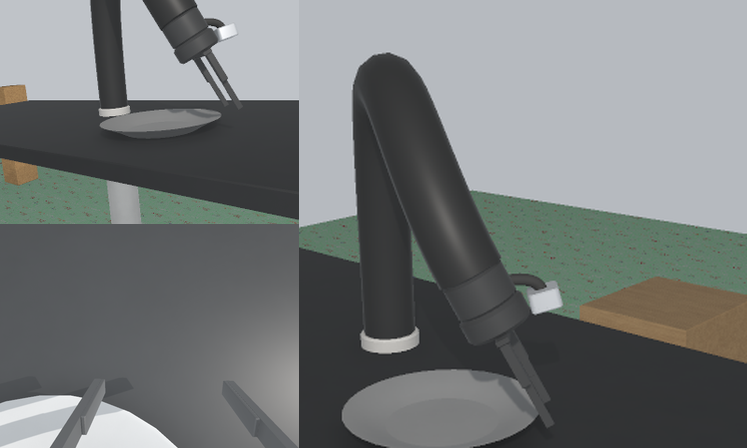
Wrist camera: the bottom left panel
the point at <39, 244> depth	18.6 centimetres
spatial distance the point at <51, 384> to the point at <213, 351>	14.3 centimetres
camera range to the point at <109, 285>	18.1 centimetres
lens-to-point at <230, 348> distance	17.4 centimetres
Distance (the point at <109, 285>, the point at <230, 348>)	13.1 centimetres
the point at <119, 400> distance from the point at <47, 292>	11.9 centimetres
